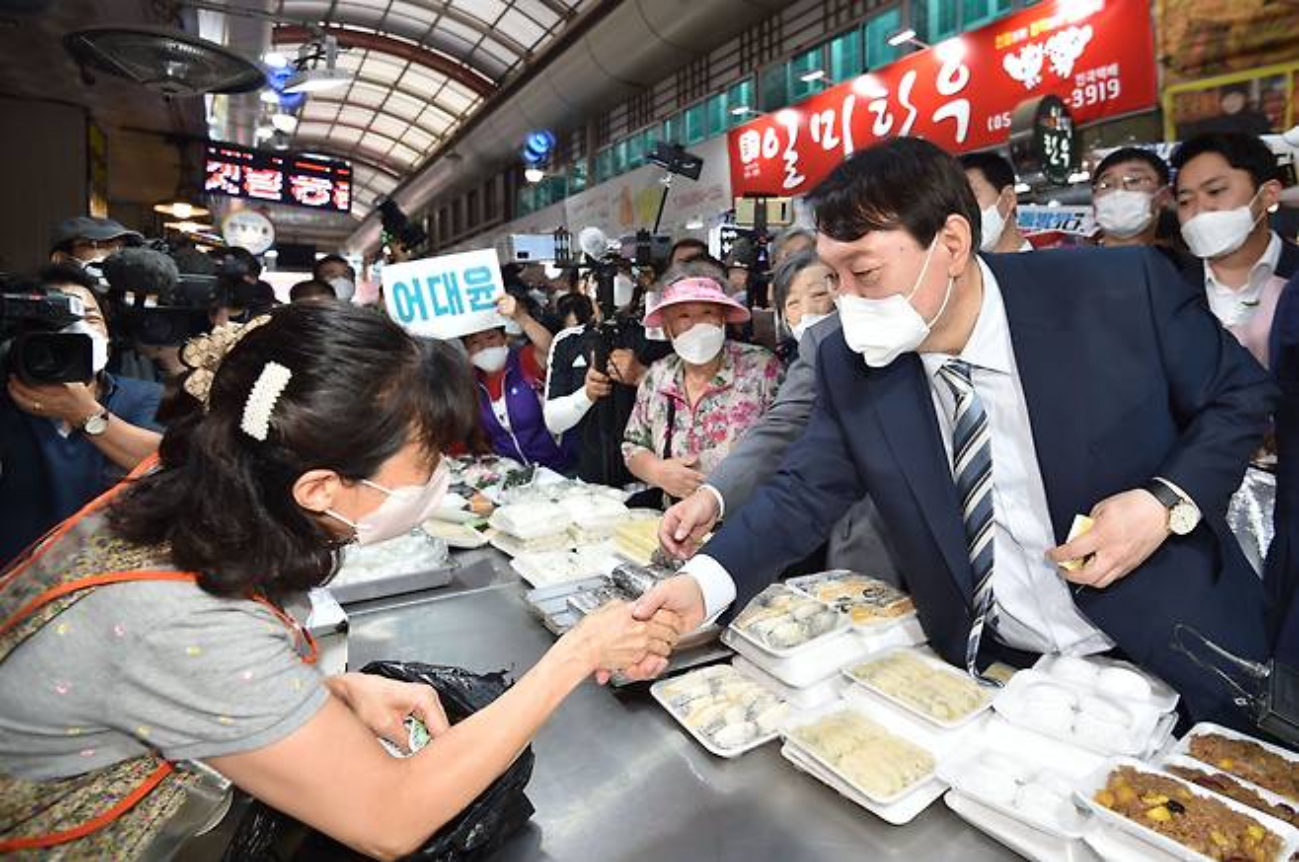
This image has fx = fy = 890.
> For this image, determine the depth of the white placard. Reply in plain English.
The z-distance from the camera to the white placard is 2.61m.
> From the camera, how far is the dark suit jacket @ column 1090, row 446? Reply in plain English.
The dark suit jacket @ column 1090, row 446 is at a depth of 1.27m.
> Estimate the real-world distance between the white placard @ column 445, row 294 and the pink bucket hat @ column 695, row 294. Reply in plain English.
The pink bucket hat @ column 695, row 294 lies at a distance from the white placard @ column 445, row 294 of about 0.86m.
